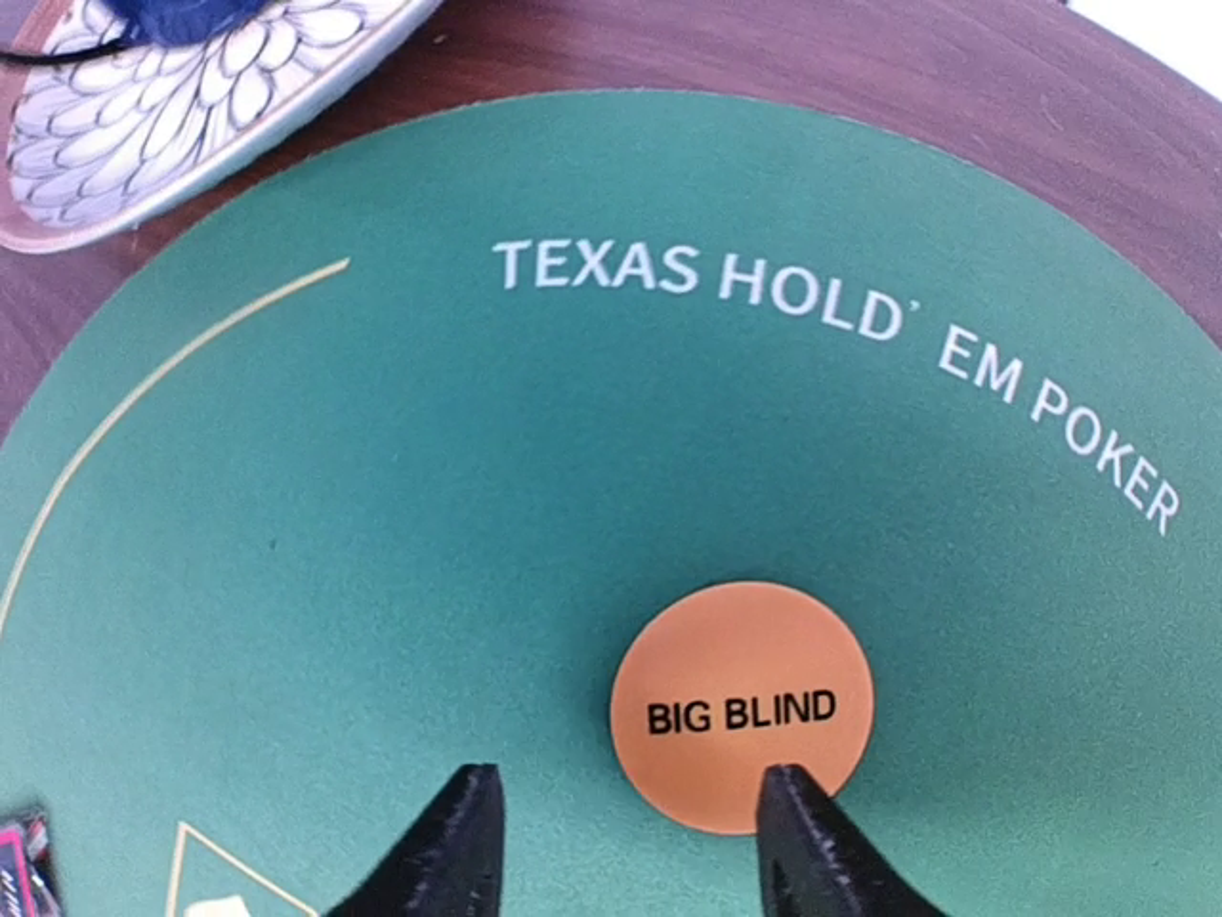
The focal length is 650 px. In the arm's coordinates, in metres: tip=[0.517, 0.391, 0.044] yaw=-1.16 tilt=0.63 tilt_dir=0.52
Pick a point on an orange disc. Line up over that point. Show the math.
Orange disc: at (745, 679)
Going straight down, the gripper lands at: (639, 769)
Offset right in the image ≈ 0.019 m
Offset up in the image ≈ 0.017 m
Image right, in the arm's axes = (cos(yaw), sin(yaw)) = (cos(-1.16), sin(-1.16)) = (0.399, -0.917)
Image up, in the arm's axes = (-sin(yaw), cos(yaw)) = (0.917, 0.399)
Move = offset right × image right + offset up × image up = 0.019 × (0.399, -0.917) + 0.017 × (0.917, 0.399) = (0.023, -0.011) m
Goal = tip + move = (0.517, 0.391) + (0.023, -0.011) = (0.540, 0.380) m
Length of the move = √(0.023² + (-0.011)²) = 0.025 m
Already lined up (within 0.02 m)? 0.025 ≥ 0.02, so no
